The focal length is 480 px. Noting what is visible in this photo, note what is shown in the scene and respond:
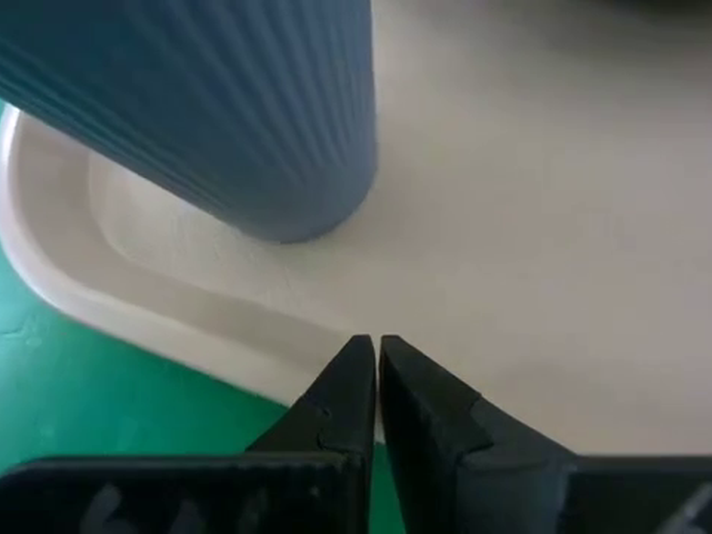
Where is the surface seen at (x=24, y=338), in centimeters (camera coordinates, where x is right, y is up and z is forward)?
(-11.8, -2.6, 16.4)

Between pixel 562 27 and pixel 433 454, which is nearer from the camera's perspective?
pixel 433 454

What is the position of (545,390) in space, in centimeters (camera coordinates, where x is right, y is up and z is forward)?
(5.5, -3.6, 14.1)

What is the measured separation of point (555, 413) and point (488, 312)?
0.034 metres

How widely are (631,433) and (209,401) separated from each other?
0.408ft

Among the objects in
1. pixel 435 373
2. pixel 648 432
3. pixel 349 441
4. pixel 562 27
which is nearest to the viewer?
pixel 349 441

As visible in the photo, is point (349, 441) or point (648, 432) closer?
point (349, 441)

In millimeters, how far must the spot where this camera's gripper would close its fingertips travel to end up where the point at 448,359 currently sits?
44

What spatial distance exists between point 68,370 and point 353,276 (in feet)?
0.337

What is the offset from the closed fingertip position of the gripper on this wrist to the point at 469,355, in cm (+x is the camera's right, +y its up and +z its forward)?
(3.0, -0.6, 3.7)

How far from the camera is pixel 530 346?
146mm

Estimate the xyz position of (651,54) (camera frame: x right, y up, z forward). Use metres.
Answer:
(0.103, 0.074, 0.171)

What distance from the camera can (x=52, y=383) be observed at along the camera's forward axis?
0.157m

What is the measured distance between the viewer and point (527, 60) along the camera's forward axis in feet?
0.574

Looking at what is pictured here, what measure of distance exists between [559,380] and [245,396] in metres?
0.095

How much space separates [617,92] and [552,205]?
4.8cm

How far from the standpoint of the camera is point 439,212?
16.2 cm

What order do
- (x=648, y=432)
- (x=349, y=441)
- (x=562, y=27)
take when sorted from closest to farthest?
(x=349, y=441), (x=648, y=432), (x=562, y=27)

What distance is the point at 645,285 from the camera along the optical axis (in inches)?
5.84

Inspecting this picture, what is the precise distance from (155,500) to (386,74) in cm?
17.1

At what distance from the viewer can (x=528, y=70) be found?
0.570 ft

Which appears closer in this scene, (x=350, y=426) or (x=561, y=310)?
(x=350, y=426)

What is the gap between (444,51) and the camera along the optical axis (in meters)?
0.179

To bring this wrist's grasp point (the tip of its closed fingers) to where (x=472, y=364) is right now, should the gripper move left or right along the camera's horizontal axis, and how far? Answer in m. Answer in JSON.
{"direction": "right", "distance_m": 0.030}

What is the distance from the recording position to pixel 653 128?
0.536 feet

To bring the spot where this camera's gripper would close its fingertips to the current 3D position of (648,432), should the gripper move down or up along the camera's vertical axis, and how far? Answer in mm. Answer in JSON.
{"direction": "down", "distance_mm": 26}

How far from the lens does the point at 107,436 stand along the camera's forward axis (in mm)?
150
